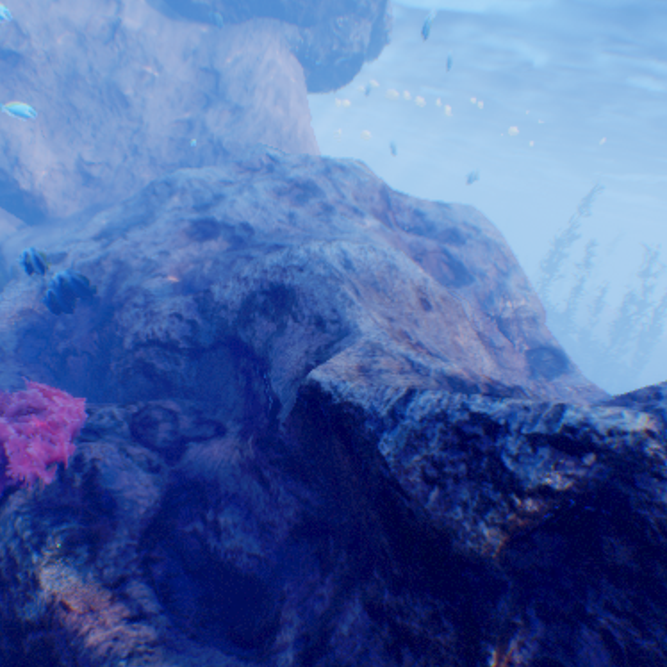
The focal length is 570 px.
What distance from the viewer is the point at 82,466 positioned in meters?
4.88

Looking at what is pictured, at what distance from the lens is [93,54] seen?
1333 cm

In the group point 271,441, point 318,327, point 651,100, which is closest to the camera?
point 271,441

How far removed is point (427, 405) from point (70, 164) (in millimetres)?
12233

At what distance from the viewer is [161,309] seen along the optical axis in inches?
289

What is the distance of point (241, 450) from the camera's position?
17.6 feet

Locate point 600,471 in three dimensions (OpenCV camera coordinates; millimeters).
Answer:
(1523, 811, 3458)

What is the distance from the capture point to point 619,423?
11.4 ft

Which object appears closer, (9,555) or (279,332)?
(9,555)

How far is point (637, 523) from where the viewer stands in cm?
338

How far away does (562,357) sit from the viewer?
1000 cm

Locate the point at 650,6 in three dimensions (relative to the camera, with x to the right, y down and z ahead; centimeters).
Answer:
(936, -977, 1885)

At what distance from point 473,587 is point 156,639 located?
7.52 feet

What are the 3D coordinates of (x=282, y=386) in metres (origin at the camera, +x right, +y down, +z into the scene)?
(-0.52, 0.52, 5.54)

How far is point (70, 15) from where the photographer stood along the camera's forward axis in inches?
518

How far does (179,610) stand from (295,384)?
2209 mm

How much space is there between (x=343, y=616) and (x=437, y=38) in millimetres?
27200

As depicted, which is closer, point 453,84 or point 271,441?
point 271,441

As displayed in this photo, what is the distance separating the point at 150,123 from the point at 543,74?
67.6ft

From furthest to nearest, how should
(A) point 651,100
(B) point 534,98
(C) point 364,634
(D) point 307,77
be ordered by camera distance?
(B) point 534,98 → (A) point 651,100 → (D) point 307,77 → (C) point 364,634

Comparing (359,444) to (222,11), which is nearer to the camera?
(359,444)

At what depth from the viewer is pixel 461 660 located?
3379mm

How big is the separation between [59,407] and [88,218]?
9.26 meters
